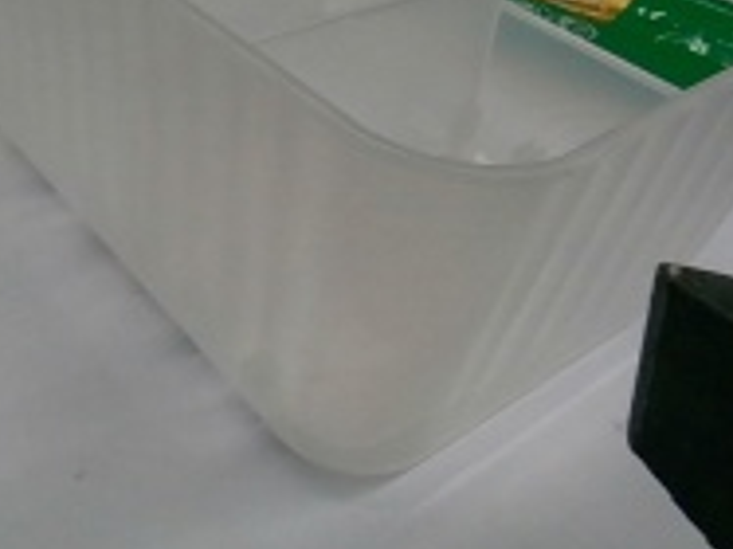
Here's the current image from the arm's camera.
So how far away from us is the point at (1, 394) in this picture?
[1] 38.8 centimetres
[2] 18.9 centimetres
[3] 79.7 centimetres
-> 2
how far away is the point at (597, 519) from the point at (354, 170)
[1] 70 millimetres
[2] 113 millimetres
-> 2
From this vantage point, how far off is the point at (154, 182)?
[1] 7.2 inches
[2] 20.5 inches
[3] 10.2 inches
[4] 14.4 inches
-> 1
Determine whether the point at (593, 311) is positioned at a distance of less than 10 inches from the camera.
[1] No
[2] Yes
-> 2
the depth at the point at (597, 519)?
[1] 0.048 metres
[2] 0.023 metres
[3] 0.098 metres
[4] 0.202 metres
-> 4
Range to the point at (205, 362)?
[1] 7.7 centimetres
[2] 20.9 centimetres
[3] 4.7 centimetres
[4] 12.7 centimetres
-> 2
